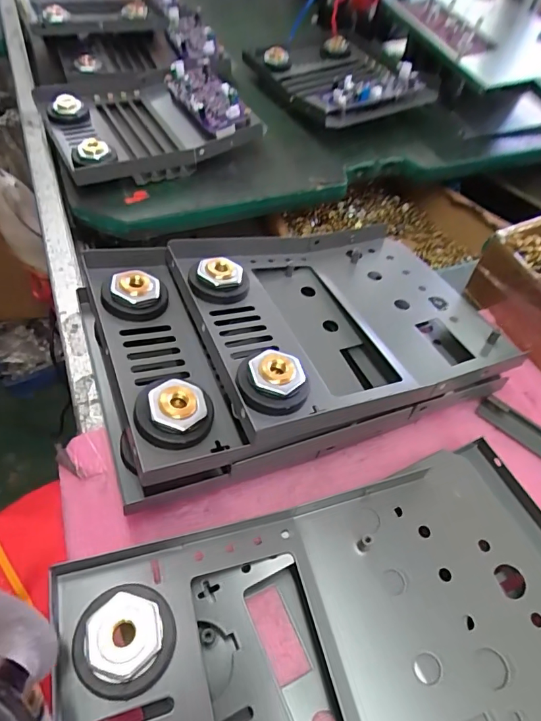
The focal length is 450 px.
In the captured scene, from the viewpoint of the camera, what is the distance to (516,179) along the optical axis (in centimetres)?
54.1

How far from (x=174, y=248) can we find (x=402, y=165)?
0.293m

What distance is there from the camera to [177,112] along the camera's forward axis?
48.4 centimetres

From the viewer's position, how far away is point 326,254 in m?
0.341

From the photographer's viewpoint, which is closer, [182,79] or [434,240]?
[182,79]

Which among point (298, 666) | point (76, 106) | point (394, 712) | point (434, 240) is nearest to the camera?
point (394, 712)

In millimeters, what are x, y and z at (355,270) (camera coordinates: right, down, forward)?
(63, -67, 335)

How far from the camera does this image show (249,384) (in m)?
0.226

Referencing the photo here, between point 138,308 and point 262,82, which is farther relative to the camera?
point 262,82

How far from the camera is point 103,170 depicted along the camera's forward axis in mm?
383

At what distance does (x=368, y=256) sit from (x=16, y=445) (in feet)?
3.335

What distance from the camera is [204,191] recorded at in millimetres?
420

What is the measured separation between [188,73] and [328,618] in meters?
0.486

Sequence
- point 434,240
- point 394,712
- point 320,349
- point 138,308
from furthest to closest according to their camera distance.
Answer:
point 434,240 → point 320,349 → point 138,308 → point 394,712

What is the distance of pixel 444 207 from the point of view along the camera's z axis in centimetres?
51.0

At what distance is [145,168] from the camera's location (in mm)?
397

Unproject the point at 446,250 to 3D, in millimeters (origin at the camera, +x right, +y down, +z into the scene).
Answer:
(197, -123, 505)

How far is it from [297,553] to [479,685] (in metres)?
0.089

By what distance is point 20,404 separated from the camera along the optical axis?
3.502 ft

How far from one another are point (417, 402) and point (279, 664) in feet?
0.479

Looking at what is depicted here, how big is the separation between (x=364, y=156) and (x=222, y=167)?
0.491 feet

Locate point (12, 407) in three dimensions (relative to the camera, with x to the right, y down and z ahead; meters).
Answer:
(-0.611, 0.111, 1.066)
